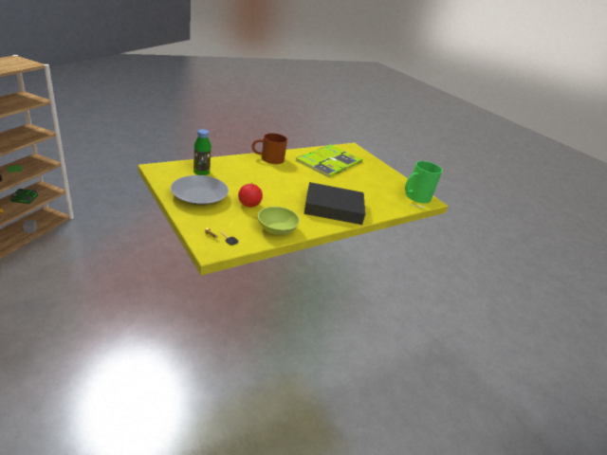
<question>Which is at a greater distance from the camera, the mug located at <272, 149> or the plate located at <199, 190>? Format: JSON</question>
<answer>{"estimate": "mug"}</answer>
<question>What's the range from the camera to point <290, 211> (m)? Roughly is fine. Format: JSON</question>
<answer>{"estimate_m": 1.1}</answer>
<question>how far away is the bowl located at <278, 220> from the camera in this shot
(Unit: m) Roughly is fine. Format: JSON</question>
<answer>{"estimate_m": 1.1}</answer>
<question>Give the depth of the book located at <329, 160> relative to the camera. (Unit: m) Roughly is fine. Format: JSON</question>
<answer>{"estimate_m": 1.5}</answer>
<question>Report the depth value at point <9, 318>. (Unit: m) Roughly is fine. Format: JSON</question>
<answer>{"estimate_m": 1.6}</answer>
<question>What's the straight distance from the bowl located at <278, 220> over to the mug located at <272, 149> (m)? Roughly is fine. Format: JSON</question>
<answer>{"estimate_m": 0.4}</answer>
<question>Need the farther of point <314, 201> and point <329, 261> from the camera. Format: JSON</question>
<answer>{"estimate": "point <329, 261>"}</answer>
